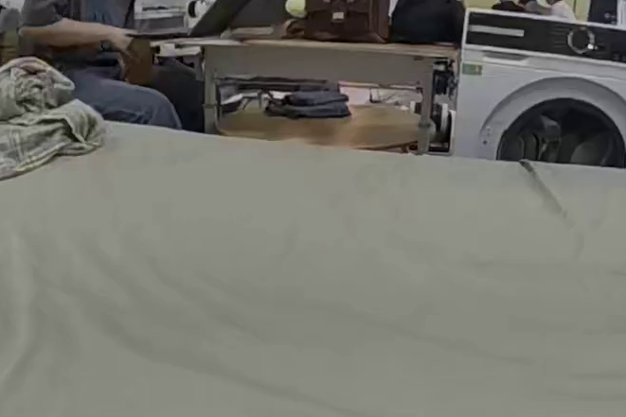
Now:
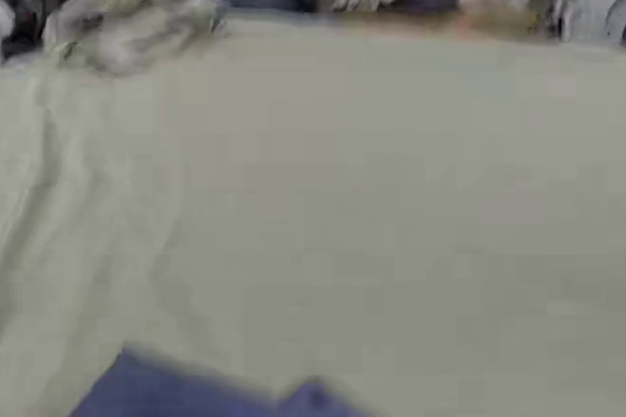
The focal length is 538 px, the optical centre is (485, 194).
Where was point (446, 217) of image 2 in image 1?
[274, 360]
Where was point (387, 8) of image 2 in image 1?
[274, 110]
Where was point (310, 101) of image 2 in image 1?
[165, 223]
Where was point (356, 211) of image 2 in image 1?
[188, 352]
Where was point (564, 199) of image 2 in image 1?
[397, 339]
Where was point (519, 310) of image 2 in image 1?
out of view
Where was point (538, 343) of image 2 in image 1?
out of view
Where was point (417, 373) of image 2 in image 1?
out of view
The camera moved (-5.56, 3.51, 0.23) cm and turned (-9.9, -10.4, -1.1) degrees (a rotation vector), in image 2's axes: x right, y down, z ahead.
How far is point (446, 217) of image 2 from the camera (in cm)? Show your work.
Match in image 1: (274, 360)
Lens distortion: too large to triangulate
Estimated depth ≈ 38.5 cm
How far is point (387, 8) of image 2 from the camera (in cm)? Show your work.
Match in image 1: (274, 110)
Lens distortion: too large to triangulate
Estimated depth ≈ 183.3 cm
